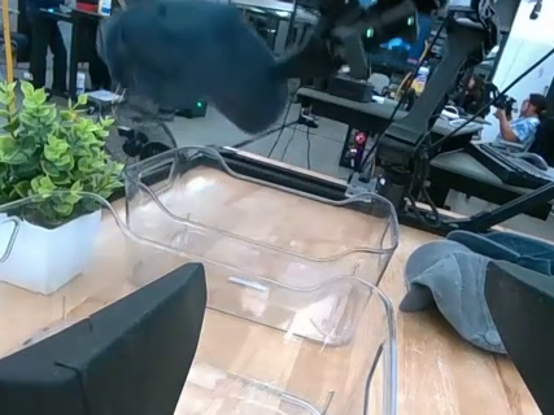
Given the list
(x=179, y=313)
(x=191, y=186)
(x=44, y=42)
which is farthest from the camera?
(x=44, y=42)

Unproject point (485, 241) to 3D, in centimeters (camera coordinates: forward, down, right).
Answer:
(56.0, 4.7, 28.7)

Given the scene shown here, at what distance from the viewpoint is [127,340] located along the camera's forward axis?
7.2 centimetres

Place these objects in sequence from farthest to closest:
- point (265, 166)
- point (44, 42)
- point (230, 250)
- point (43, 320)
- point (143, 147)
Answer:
point (44, 42) → point (143, 147) → point (265, 166) → point (230, 250) → point (43, 320)

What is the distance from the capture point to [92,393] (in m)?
0.063

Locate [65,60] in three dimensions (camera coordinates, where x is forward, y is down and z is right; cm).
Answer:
(469.1, -161.5, -230.8)

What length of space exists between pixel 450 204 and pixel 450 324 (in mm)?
729

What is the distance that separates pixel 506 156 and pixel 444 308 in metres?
0.935

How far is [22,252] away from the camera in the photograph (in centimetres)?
35.0

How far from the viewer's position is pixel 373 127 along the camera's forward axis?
3.771 feet

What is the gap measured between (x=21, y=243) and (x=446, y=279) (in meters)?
0.398

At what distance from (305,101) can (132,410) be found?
124.2 centimetres

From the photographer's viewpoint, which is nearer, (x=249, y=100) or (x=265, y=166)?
(x=249, y=100)

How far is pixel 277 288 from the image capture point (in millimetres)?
444

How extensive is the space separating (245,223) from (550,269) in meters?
0.414

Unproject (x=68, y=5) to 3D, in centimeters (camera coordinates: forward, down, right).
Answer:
(437.3, -206.9, -213.3)

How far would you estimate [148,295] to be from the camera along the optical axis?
8.7 centimetres

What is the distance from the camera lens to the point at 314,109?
4.119 ft

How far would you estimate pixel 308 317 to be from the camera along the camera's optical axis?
1.355 ft

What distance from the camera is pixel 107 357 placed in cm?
6.6

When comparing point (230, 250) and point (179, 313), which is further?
point (230, 250)

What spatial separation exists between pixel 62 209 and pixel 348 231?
1.394 ft
